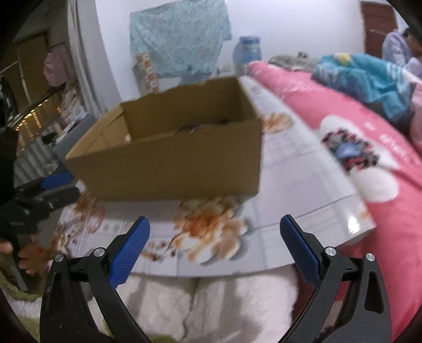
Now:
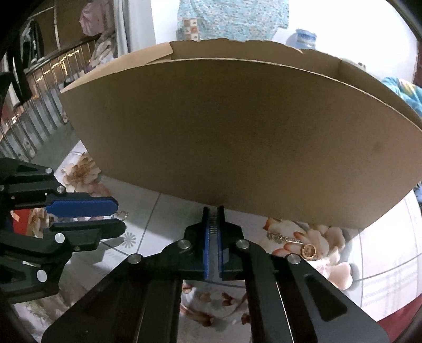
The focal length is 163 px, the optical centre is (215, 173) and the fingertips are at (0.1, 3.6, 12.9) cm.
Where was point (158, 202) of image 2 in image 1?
[128, 206]
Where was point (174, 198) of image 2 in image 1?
[138, 202]
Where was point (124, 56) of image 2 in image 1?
[92, 127]
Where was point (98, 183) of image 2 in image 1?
[96, 206]
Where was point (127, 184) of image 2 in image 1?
[112, 202]
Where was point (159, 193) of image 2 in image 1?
[128, 202]
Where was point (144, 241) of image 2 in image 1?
[123, 226]
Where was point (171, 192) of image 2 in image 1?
[136, 199]
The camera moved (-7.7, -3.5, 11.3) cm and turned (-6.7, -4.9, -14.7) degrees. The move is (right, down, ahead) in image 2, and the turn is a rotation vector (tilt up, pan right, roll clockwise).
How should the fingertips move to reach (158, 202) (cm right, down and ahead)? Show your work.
Same point in image 1: (128, 206)
Lens distortion: significant, but it mostly cancels in the depth
Without the rotation = (128, 206) rotated by (6.7, 4.9, 14.7) degrees = (143, 166)
Shift in y = 166 - 202 = -36 px
Pixels from centre = 166 - 173 = -7 px
Depth = (focal length · move down - pixels from centre · move ahead) / shift = (163 · (-3.5) - (-7) · 11.3) / (-36) = (-570.5 - (-79.1)) / (-36) = -491.4 / (-36) = 13.6 cm
Right of the camera ≈ -5.1 cm
Down from the camera ≈ 2.5 cm
From the fingertips = (right, down, depth) - fingertips = (-5.1, 2.5, 13.6) - (0.1, 3.6, 12.9) = (-5.2, -1.1, 0.7) cm
Between the fingers? no
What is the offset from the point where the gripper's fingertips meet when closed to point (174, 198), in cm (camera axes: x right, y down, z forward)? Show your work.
Same point in image 1: (138, 202)
Lens distortion: small
Without the rotation = (138, 202) rotated by (6.7, 4.9, 14.7) degrees = (153, 164)
Shift in y = 164 - 198 = -34 px
Pixels from centre = 164 - 173 = -9 px
Depth = (focal length · move down - pixels from centre · move ahead) / shift = (163 · (-3.5) - (-9) · 11.3) / (-34) = (-570.5 - (-101.7)) / (-34) = -468.8 / (-34) = 13.8 cm
Right of the camera ≈ -3.7 cm
Down from the camera ≈ 2.2 cm
From the fingertips = (right, down, depth) - fingertips = (-3.7, 2.2, 13.8) - (0.1, 3.6, 12.9) = (-3.8, -1.4, 0.9) cm
Between the fingers? maybe
